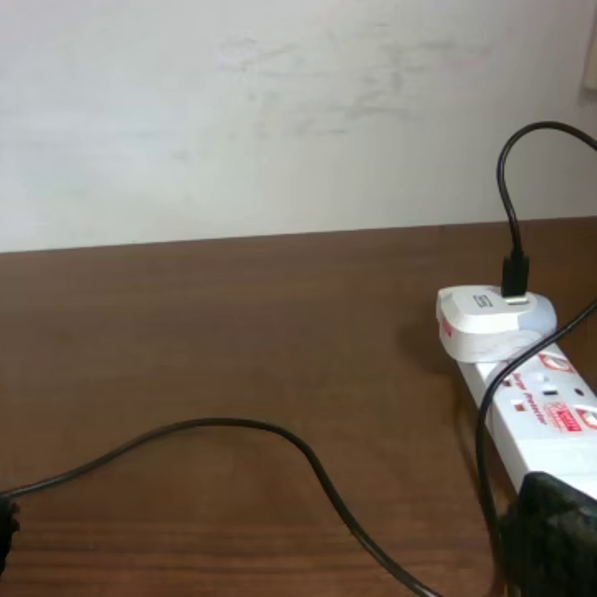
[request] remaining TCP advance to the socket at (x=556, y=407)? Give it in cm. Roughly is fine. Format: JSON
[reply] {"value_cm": 19}
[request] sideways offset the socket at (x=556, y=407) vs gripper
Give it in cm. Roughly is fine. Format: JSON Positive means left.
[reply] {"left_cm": -17}
